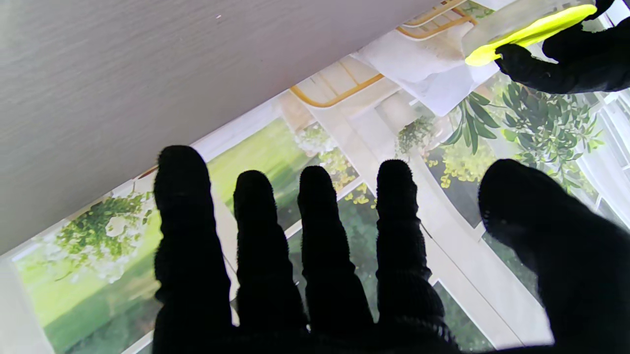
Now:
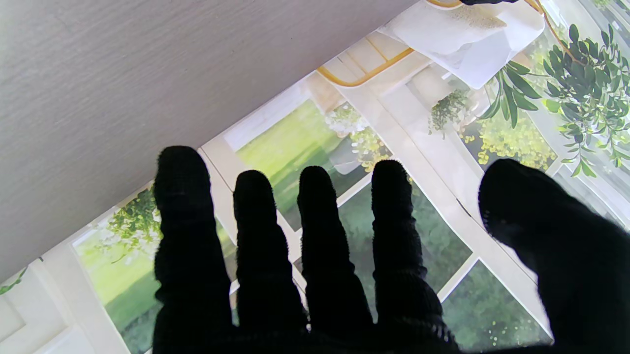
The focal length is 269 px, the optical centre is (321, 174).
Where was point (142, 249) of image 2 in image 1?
[92, 265]
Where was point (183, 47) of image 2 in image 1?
[144, 64]
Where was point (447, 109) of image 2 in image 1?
[413, 134]
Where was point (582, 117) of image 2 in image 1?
[536, 147]
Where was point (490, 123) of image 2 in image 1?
[452, 149]
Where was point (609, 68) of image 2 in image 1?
[560, 103]
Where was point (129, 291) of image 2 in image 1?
[73, 312]
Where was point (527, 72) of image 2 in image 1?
[488, 102]
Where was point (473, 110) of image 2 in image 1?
[437, 136]
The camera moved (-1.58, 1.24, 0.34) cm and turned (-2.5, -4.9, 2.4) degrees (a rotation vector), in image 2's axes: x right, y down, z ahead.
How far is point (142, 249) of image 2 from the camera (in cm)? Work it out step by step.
Match in image 1: (92, 265)
Lens distortion: small
Without the rotation = (92, 265) rotated by (2.5, 4.9, -2.4) degrees = (135, 255)
Shift in x = 135 - 142 = -7 px, too small to triangulate
Depth by eye ~ 42.8 cm
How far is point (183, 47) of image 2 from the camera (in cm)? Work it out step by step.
Match in image 1: (144, 64)
Lens distortion: small
Without the rotation = (144, 64) rotated by (2.5, 4.9, -2.4) degrees = (168, 63)
Shift in y = 63 - 47 = 16 px
Pixels from centre = 63 - 174 = -111 px
Depth = (focal length * move down - pixels from centre * move ahead) / shift = (269 * 1.24 - (-111) * 0.34) / 16 = (333.56 - (-37.74)) / 16 = 371.3 / 16 = 23.2 cm
